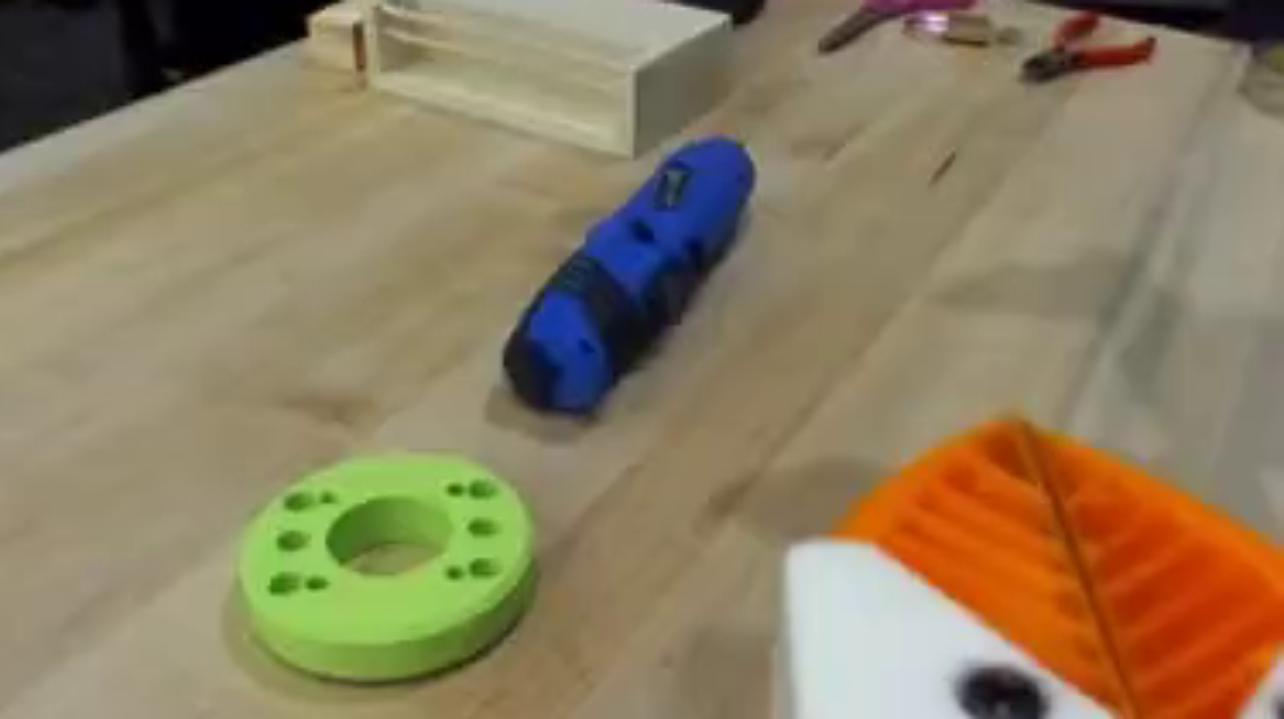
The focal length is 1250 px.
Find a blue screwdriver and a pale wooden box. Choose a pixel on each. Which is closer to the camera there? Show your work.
Blue screwdriver: pixel (638, 275), depth ≈ 50.2 cm
Pale wooden box: pixel (532, 46), depth ≈ 70.5 cm
Compare the depths: 50.2 < 70.5
Answer: blue screwdriver
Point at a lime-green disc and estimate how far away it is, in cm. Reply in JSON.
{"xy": [388, 563], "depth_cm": 40.0}
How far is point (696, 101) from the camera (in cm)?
72.6
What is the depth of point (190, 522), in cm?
41.7
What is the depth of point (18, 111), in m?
2.82
